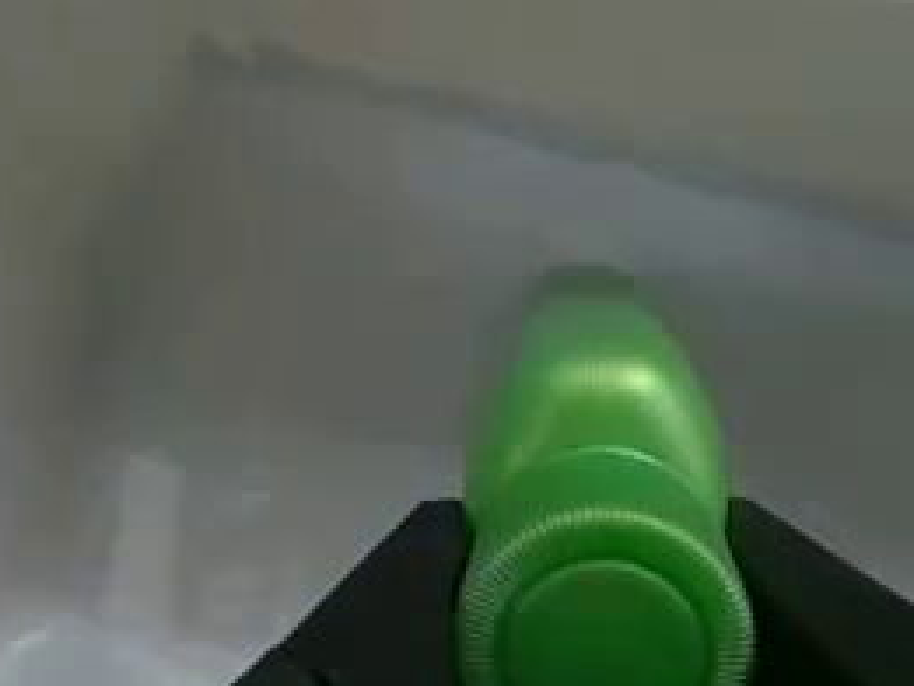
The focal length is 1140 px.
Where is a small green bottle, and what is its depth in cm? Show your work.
Position in the image: (597, 505)
Endpoints: (471, 533), (726, 533)
Size in pixels = 726 - 471 = 255 px
Real size ≈ 2.0 cm
Distance from the camera = focal length · real size / size in pixels = 1140 · 2.0 / 255 = 8.9 cm
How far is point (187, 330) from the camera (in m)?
0.184
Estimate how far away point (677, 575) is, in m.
0.084
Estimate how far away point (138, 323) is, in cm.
18.3
